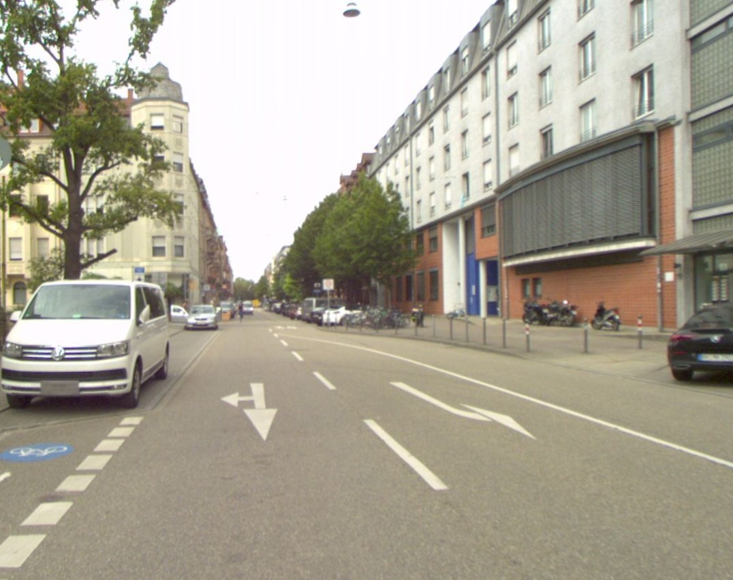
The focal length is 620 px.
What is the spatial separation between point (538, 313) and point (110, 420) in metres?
26.0

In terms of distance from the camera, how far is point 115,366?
316 inches

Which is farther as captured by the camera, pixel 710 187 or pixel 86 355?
pixel 710 187

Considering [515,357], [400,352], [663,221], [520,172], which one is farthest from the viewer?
[520,172]

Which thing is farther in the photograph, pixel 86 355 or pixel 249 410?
pixel 249 410

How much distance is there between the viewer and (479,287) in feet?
139

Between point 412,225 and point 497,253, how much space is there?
18.8m

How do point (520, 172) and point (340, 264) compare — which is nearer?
point (520, 172)

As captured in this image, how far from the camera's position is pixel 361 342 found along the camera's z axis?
2541cm

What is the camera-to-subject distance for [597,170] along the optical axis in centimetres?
2659

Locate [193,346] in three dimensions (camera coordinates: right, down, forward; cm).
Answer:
(-640, 205, 2159)

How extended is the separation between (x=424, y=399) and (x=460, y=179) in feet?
115

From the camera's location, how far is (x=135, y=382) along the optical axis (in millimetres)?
8424

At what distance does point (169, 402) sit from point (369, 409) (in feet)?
10.9

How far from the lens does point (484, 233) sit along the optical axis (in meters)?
40.5

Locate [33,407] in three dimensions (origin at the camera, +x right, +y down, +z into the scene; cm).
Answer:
(-534, 188, 901)

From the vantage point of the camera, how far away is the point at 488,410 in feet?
32.5

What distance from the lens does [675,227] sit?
77.6 ft

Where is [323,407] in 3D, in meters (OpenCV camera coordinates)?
(-0.75, 1.83, 9.66)

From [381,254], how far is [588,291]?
21024mm

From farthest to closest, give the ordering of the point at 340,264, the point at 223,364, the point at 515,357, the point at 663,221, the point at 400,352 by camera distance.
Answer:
the point at 340,264, the point at 663,221, the point at 400,352, the point at 515,357, the point at 223,364

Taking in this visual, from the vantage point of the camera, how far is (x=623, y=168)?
25344mm

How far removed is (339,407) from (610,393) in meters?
5.35
